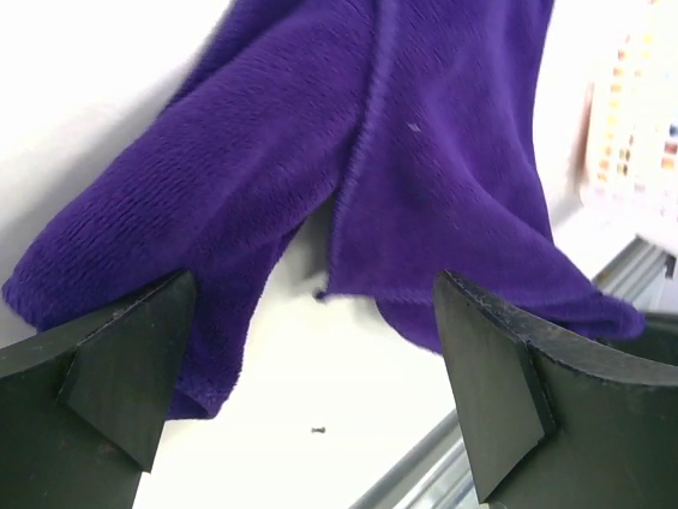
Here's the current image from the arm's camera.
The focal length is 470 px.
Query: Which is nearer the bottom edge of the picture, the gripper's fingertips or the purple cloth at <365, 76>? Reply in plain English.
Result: The gripper's fingertips are nearer the bottom of the picture than the purple cloth at <365, 76>.
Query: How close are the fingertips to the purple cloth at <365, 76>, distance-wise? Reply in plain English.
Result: Something like 6.7 cm.
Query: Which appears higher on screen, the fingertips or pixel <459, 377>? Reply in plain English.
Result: In the 2D image, the fingertips appear higher than pixel <459, 377>.
